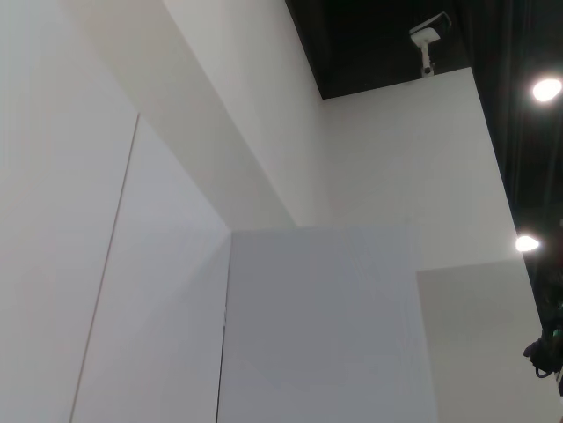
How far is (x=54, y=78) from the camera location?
0.704m

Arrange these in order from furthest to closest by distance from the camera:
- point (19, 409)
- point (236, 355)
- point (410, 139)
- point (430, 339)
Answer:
point (410, 139), point (430, 339), point (236, 355), point (19, 409)

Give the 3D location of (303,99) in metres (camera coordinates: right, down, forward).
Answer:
(0.117, -0.494, 2.308)

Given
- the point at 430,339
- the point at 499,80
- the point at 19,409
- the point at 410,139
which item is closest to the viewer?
the point at 19,409

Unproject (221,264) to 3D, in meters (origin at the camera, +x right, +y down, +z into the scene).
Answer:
(-0.115, 0.107, 1.128)

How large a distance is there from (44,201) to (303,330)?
578 mm

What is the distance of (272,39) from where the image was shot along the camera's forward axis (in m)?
2.016

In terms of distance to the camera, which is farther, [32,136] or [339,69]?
[339,69]

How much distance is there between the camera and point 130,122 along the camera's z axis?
87.0cm

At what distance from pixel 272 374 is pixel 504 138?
3.510 meters

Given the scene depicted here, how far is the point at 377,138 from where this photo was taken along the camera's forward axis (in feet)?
8.230

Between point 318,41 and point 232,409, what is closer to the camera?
point 232,409

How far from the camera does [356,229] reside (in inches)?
45.40

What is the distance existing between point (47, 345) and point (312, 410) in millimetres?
524

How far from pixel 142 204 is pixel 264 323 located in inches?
14.69

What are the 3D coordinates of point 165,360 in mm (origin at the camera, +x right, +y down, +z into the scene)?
(-174, 233, 853)

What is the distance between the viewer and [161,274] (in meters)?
0.882

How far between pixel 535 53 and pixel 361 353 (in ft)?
10.372

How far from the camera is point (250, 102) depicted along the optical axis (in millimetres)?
1636

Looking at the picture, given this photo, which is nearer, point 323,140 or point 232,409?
point 232,409

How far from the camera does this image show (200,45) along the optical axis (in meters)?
1.342

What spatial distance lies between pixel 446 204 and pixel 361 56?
85.5cm

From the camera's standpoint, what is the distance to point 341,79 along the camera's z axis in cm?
267.0
